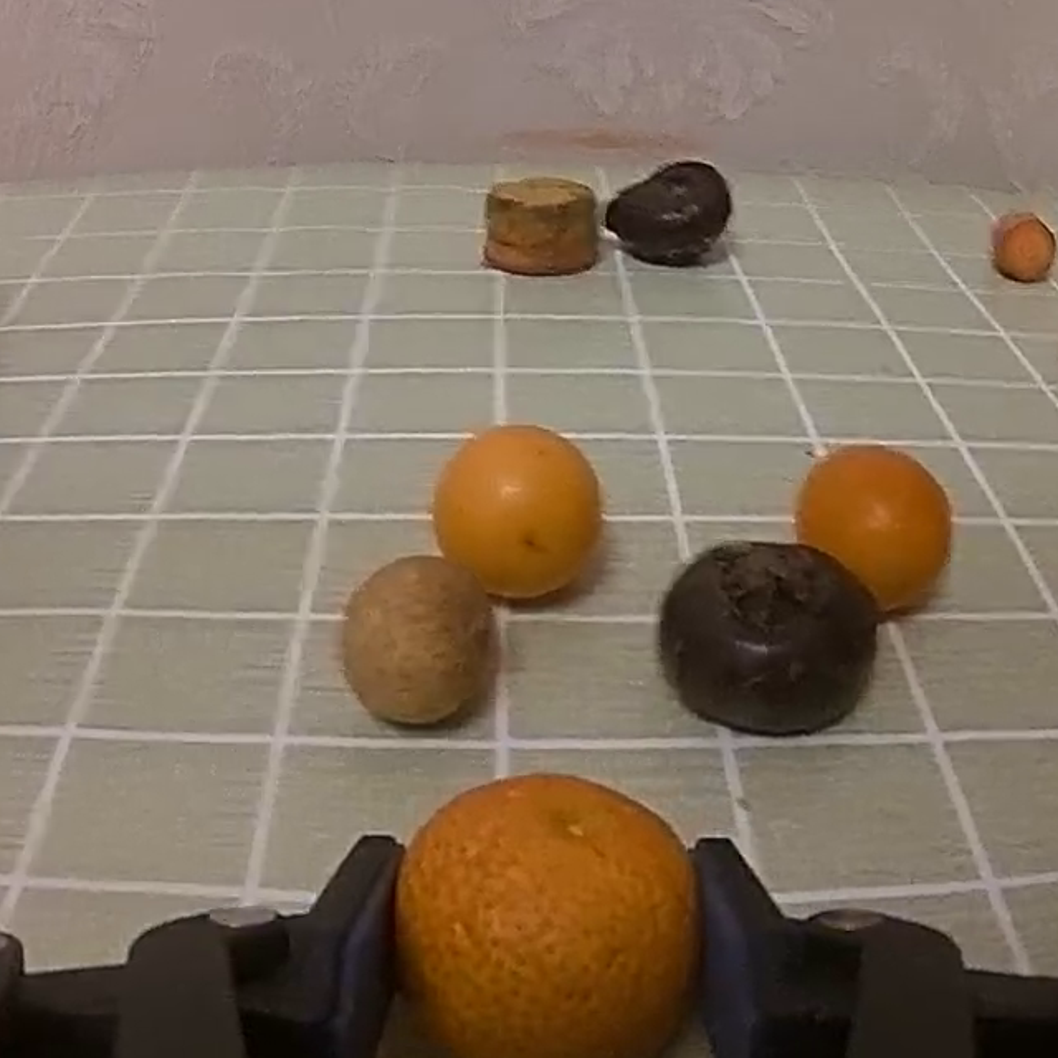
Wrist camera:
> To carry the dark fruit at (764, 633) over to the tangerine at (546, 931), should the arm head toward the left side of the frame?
Yes.
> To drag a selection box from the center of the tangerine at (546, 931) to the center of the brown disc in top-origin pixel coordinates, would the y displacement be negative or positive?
Negative.
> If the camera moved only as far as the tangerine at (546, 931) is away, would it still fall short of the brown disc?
Yes.
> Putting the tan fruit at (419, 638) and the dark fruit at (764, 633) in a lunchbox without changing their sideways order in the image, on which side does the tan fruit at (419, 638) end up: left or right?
Left.
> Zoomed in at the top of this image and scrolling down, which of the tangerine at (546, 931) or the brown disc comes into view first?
The brown disc.
